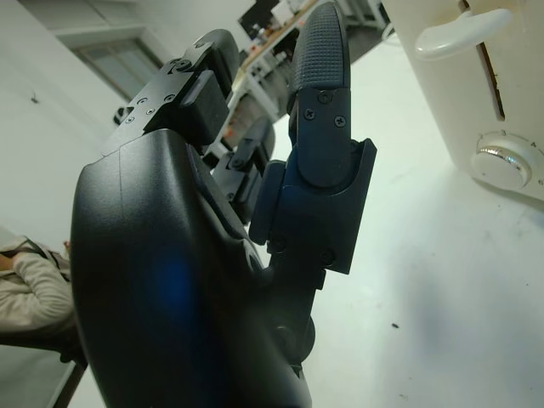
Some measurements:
Seen from the camera, the surface at (159, 35) lies at a depth of 4012 mm.
Between the lever located at (454, 30) and the surface at (371, 63), the one lying at greater depth is the surface at (371, 63).
As the crow flies, the lever located at (454, 30) to the surface at (371, 63) is 461 mm.
Looking through the camera, the surface at (433, 184) is about 204 mm away.
Seen from the camera, the surface at (388, 48) lies at a depth of 476 mm.
Comparing the surface at (307, 117) and the surface at (281, 15), the smaller distance from the camera belongs to the surface at (307, 117).
The distance from the camera to the surface at (510, 382) comes out to 104 mm.
